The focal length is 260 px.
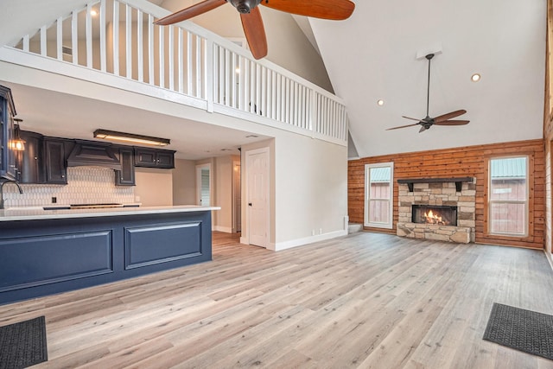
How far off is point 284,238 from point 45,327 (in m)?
3.89

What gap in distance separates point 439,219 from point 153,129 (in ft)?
23.9

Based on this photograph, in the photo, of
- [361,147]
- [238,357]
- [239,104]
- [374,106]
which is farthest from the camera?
[361,147]

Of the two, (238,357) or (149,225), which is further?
(149,225)

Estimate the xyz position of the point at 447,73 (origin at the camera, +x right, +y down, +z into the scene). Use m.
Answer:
(3.52, -2.28, 5.39)

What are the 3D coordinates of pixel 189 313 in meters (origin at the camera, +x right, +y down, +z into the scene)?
(-0.86, 1.28, 2.60)

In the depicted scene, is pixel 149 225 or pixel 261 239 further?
pixel 261 239

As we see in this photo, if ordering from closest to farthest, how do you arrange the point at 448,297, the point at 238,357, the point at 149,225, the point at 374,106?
the point at 238,357, the point at 448,297, the point at 149,225, the point at 374,106

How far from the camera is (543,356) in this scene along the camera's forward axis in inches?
76.7

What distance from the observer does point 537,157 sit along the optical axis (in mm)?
5828

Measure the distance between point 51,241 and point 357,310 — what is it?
3.56 m

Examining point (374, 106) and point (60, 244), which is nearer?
point (60, 244)

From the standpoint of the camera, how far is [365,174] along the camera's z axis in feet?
27.9

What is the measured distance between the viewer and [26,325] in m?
2.36

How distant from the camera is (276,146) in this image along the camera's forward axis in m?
5.36

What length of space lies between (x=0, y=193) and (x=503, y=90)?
9.84m

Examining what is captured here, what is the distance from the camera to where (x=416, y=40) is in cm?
512

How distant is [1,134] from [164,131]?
217 cm

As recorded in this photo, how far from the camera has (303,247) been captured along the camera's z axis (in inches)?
221

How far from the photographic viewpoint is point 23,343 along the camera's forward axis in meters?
2.08

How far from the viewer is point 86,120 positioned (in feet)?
13.1

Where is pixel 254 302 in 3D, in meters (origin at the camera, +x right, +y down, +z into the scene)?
(-0.24, 1.28, 2.86)

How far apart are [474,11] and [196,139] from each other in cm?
550
